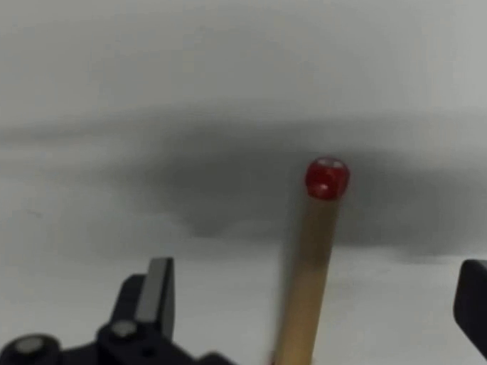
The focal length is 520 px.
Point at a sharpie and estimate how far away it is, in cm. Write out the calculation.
Position in the image: (308, 286)
Edges: (285, 274), (326, 282)
Span in the image = √((326 - 285)² + (282 - 274)²) = 42 px
True span ≈ 1.6 cm
Distance from the camera = focal length · true span / span in the image = 520 · 1.6 / 42 = 19.8 cm
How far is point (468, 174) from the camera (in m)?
0.17
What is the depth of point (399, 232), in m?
0.19
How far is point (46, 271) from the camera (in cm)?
21.7
